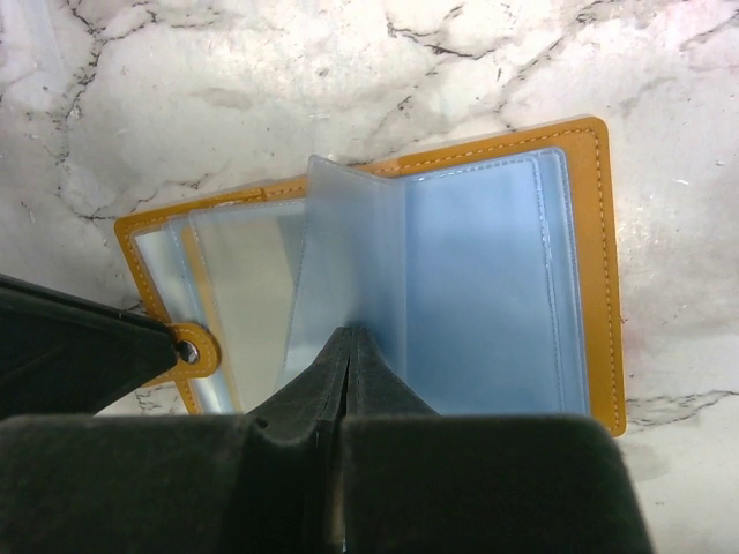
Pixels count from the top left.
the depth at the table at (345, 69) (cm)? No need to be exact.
About 13 cm from the camera.
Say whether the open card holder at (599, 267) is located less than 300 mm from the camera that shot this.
yes
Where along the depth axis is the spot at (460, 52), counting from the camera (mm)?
Around 124 mm.
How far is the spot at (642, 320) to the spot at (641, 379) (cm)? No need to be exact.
Straight line: 2 cm.
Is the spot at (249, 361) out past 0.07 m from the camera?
yes
